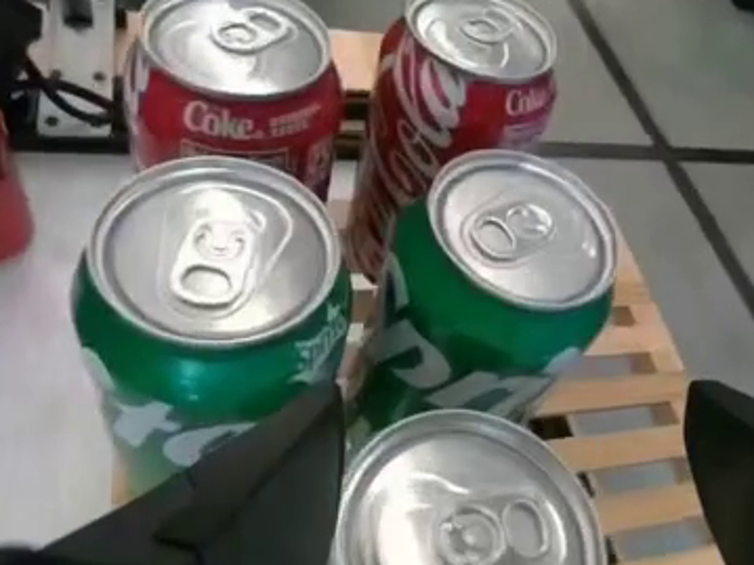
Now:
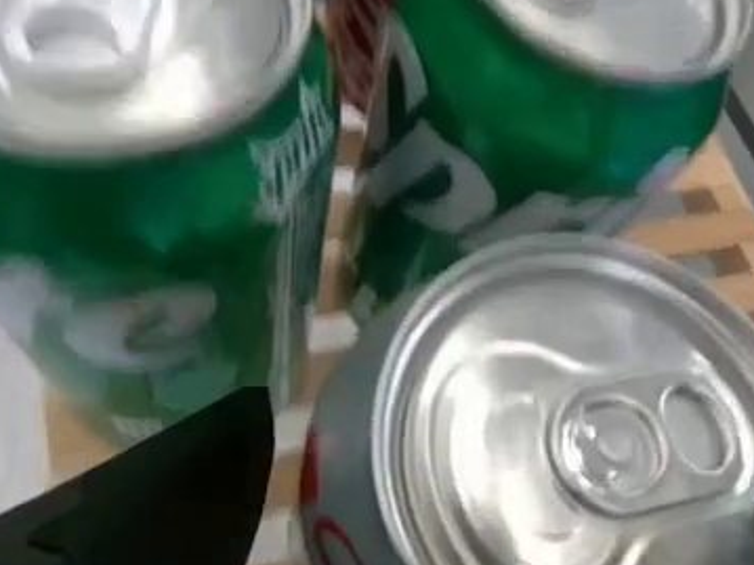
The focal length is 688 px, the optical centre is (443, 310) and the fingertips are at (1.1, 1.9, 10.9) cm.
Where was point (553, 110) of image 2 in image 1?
[487, 321]
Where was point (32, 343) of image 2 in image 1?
[137, 448]
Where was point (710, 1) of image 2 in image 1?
[597, 248]
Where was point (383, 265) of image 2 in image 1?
[376, 404]
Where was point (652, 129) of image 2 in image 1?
[552, 336]
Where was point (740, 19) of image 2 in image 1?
[613, 260]
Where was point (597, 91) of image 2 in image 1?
[514, 311]
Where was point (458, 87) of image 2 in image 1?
[428, 302]
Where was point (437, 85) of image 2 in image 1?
[415, 299]
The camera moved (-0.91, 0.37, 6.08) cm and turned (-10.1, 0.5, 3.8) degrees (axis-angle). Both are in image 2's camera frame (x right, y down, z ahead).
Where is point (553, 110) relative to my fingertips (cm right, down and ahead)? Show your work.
In image 1: (487, 321)
Lens distortion: small
With the camera's turn undone = (487, 321) rotated by (10.1, -0.5, -3.8) degrees = (478, 196)
Shift in y = 196 - 110 = 86 px
Pixels from centre = 196 - 310 = -114 px
Depth = (focal length × move down - pixels from centre × move ahead) / shift = (688 × 0.37 - (-114) × 6.08) / 86 = (254.56 - (-693.12)) / 86 = 947.68 / 86 = 11.0 cm
Right of the camera = (x - centre x) × depth / focal length = (553 - 443) × 11.0 / 688 = 1.8 cm
Down from the camera = (y - centre y) × depth / focal length = (110 - 310) × 11.0 / 688 = -3.2 cm
Offset = (right, down, depth) - fingertips = (1.8, -3.2, 11.0) - (1.1, 1.9, 10.9) = (0.7, -5.1, 0.1) cm
Between the fingers? no
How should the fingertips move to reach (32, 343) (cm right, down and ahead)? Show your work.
In image 1: (137, 448)
Lens distortion: small
With the camera's turn undone = (137, 448) rotated by (10.1, -0.5, -3.8) degrees = (142, 345)
Shift in x = 142 - 32 = 110 px
Pixels from centre = 142 - 443 = -301 px
Depth = (focal length × move right - pixels from centre × move ahead) / shift = (688 × (-0.91) - (-301) × 6.08) / 110 = (-626.08 - (-1830.08)) / 110 = 1204 / 110 = 10.9 cm
Right of the camera = (x - centre x) × depth / focal length = (32 - 443) × 10.9 / 688 = -6.5 cm
Down from the camera = (y - centre y) × depth / focal length = (343 - 310) × 10.9 / 688 = 0.5 cm
Offset = (right, down, depth) - fingertips = (-6.5, 0.5, 10.9) - (1.1, 1.9, 10.9) = (-7.6, -1.4, 0.0) cm
Between the fingers? no
